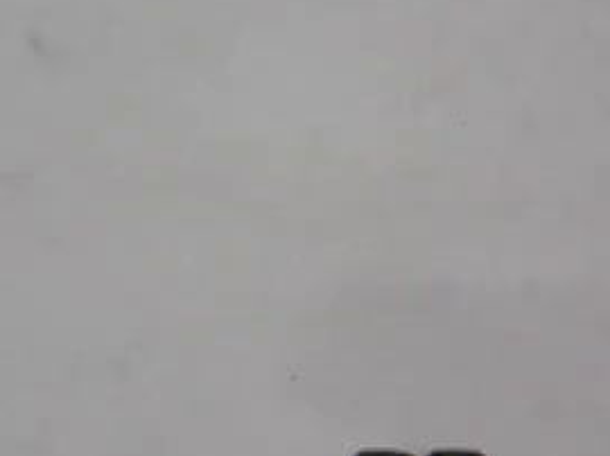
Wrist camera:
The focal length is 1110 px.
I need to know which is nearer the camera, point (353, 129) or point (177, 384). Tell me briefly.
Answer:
That's point (177, 384).
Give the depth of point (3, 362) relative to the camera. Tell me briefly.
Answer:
Approximately 25.1 cm.
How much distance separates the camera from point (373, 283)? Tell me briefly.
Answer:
Somewhere near 25.7 cm.
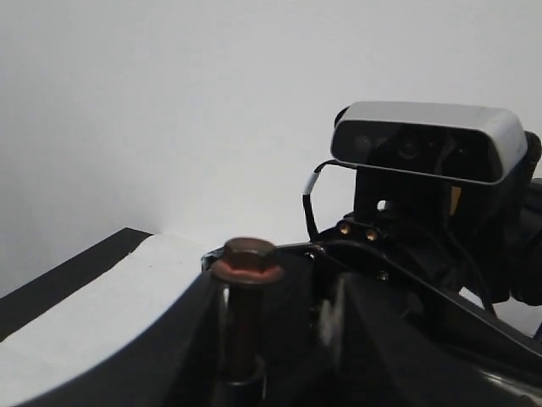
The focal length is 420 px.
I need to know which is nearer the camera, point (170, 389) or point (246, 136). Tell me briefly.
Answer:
That's point (170, 389).
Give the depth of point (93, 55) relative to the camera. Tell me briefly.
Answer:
Approximately 69.2 cm.
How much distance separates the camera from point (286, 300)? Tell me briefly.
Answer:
Somewhere near 15.0 cm.
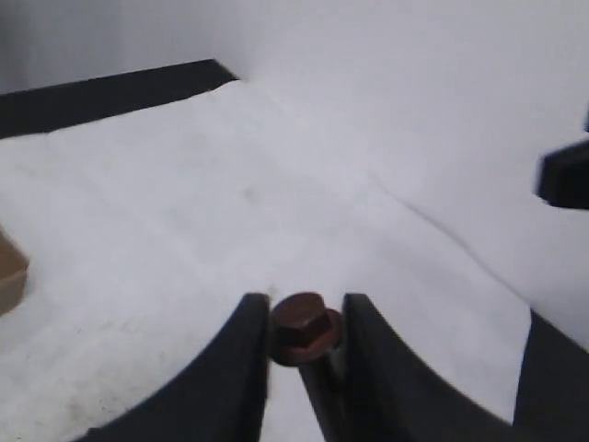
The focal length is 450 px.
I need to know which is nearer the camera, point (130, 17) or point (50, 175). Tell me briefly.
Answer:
That's point (50, 175).
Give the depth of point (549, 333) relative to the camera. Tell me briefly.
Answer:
Approximately 64.3 cm.
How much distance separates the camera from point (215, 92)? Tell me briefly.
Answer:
Somewhere near 67.9 cm.
